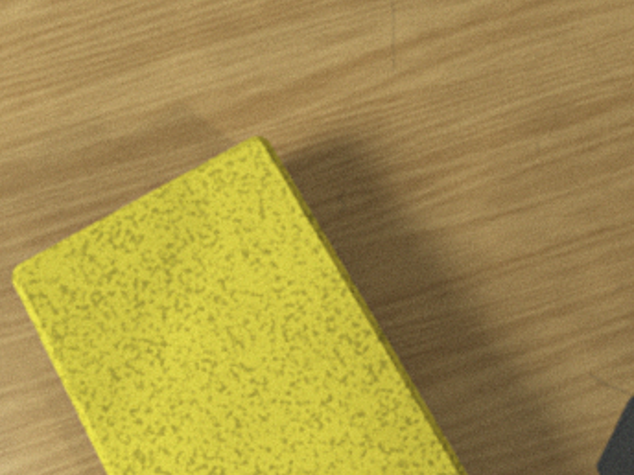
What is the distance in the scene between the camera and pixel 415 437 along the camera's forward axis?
181mm

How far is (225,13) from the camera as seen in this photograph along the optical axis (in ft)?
0.755

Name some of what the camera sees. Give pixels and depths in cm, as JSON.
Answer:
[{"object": "sponge", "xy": [251, 417], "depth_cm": 18.0}]

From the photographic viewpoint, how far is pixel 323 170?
0.222 metres

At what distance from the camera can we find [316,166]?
222mm

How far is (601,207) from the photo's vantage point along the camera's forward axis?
8.74 inches
